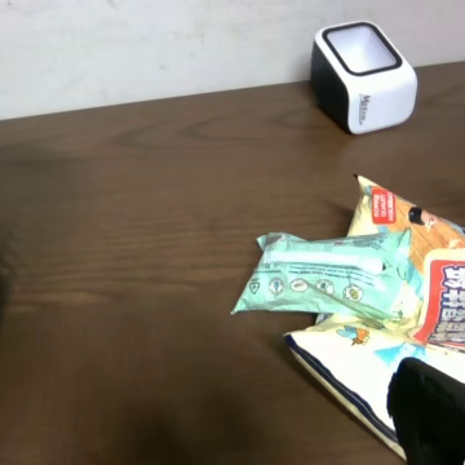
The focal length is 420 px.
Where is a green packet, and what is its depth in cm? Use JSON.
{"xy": [336, 275], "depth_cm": 28.4}
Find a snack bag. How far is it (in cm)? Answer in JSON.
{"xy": [460, 333], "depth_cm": 25.5}
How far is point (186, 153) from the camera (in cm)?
49.4
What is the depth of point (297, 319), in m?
0.320
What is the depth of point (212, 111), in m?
0.559
